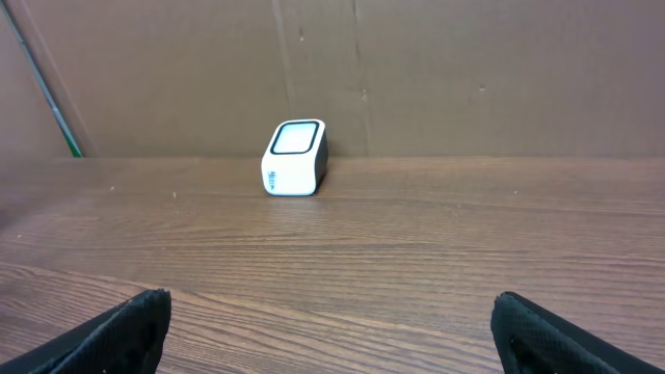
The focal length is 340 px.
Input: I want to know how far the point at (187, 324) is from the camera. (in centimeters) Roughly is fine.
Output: 33 cm
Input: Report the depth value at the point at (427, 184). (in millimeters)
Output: 519 mm
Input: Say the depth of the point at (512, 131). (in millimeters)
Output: 552 mm
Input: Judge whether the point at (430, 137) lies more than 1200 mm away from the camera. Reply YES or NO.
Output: NO
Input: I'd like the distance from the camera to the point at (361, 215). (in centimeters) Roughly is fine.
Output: 47 cm
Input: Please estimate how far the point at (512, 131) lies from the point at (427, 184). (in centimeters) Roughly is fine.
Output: 18 cm
